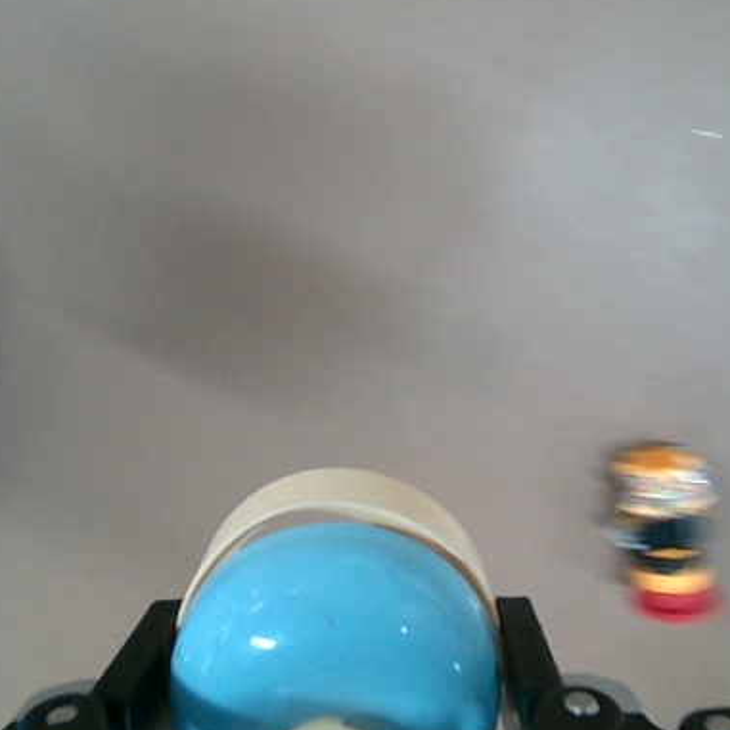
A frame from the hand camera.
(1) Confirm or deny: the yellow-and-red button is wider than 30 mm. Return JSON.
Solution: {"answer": true}
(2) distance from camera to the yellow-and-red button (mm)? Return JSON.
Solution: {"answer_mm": 337}
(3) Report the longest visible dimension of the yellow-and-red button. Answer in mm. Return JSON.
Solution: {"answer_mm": 82}
